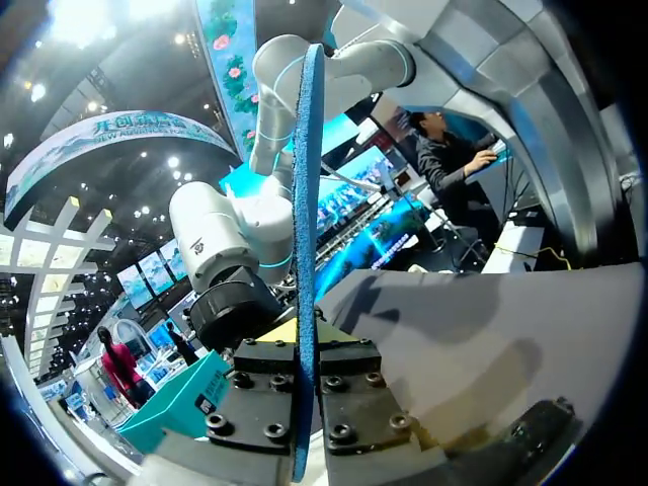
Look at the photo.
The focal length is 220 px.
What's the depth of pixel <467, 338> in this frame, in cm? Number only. 20.8
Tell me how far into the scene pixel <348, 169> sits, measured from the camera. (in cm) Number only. 241.4
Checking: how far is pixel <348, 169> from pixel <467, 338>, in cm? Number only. 242.3
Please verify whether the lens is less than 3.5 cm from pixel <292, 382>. no
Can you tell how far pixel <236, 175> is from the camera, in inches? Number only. 85.7
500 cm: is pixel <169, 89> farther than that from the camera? no
